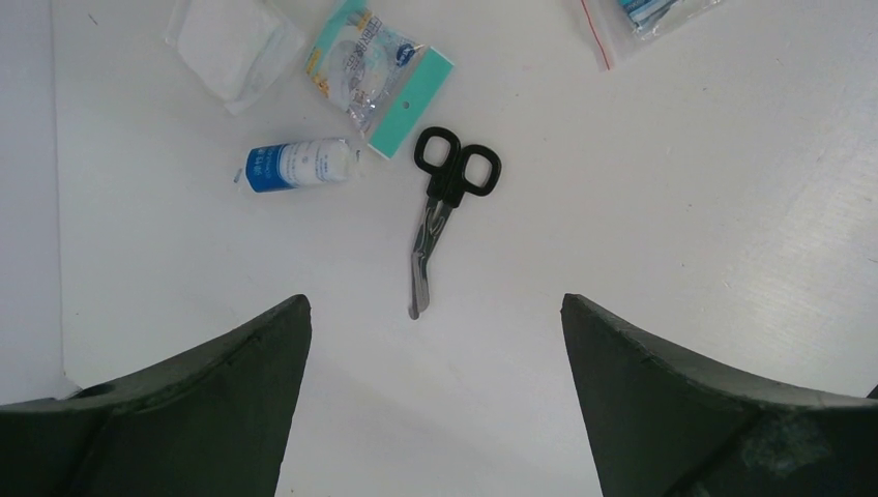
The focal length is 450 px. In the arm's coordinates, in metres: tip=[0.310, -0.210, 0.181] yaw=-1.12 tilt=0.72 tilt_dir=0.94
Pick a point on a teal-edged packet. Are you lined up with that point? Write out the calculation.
Teal-edged packet: at (379, 72)
Going straight down, the gripper lands at: (534, 218)
Gap right in the picture ≈ -0.103 m
Gap up in the picture ≈ 0.094 m
Picture right, in the arm's axes = (cos(yaw), sin(yaw)) = (cos(-1.12), sin(-1.12)) = (0.436, -0.900)
Picture up, in the arm's axes = (-sin(yaw), cos(yaw)) = (0.900, 0.436)
Move = gap right × picture right + gap up × picture up = -0.103 × (0.436, -0.900) + 0.094 × (0.900, 0.436) = (0.040, 0.134) m
Target = tip + move = (0.310, -0.210) + (0.040, 0.134) = (0.350, -0.076) m
Length of the move = √(0.040² + 0.134²) = 0.140 m
Lined up (within 0.02 m)? 0.140 ≥ 0.02, so no
